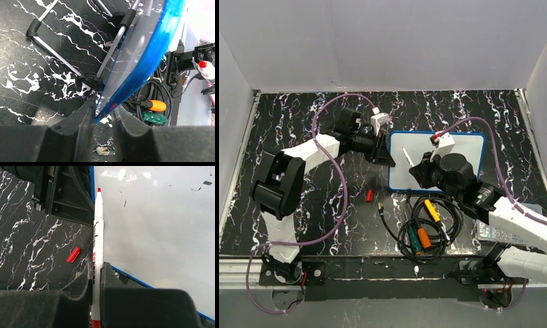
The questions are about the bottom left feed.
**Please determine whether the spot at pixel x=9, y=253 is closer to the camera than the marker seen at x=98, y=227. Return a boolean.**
false

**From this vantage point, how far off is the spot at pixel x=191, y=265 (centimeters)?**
19.3 centimeters.

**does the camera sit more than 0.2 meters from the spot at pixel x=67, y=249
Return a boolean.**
true

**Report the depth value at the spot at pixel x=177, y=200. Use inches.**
Maybe 5.9 inches.

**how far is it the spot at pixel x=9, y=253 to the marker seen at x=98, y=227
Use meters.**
Looks like 0.395 meters.

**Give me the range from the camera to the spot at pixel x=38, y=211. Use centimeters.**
Estimated at 42.7 centimeters.

